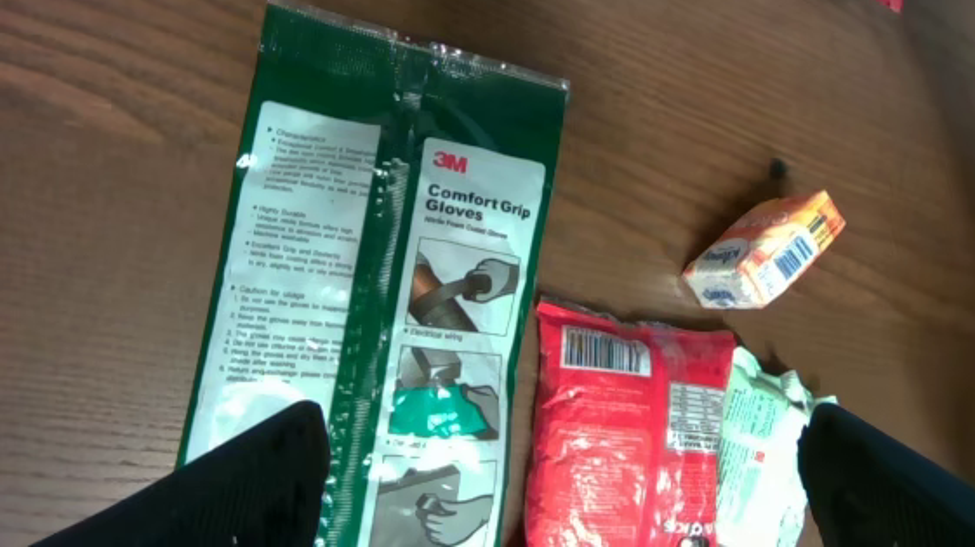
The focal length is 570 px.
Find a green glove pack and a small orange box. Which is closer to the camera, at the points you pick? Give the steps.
Green glove pack: pixel (400, 146), depth ≈ 25.4 cm
Small orange box: pixel (774, 242), depth ≈ 28.0 cm
Compare the depths: 25.4 < 28.0
Closer: green glove pack
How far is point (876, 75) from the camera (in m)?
0.392
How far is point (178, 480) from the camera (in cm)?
6.7
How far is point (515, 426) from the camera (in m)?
0.274
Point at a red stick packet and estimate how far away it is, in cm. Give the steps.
Pixel: (619, 494)
Edge pixels: (536, 424), (718, 435)
Span in the image = √((718 − 536)² + (435 − 424)²) = 182 px
Real span ≈ 9.0 cm
Distance = focal length × real span / span in the image = 570 × 9.0 / 182 = 28.2 cm
